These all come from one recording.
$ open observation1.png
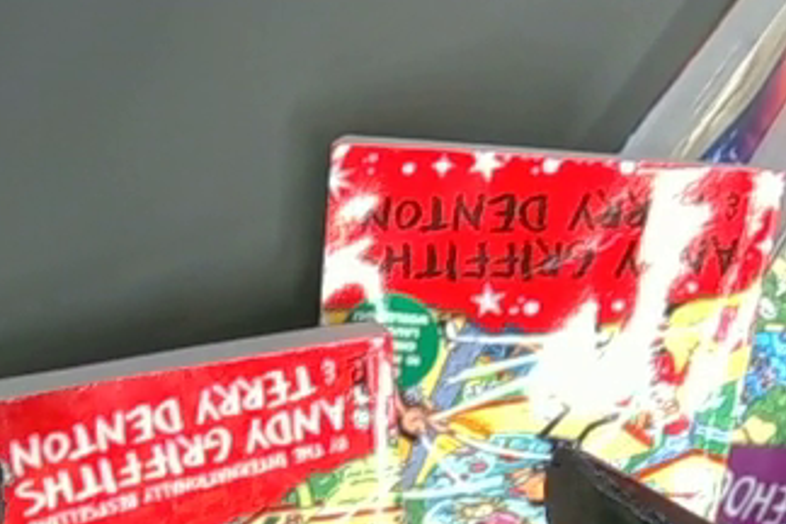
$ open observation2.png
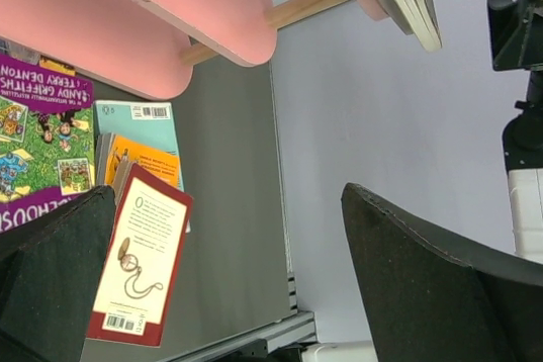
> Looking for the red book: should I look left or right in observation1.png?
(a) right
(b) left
(a) right
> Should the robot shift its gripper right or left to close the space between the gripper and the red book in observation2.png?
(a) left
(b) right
(a) left
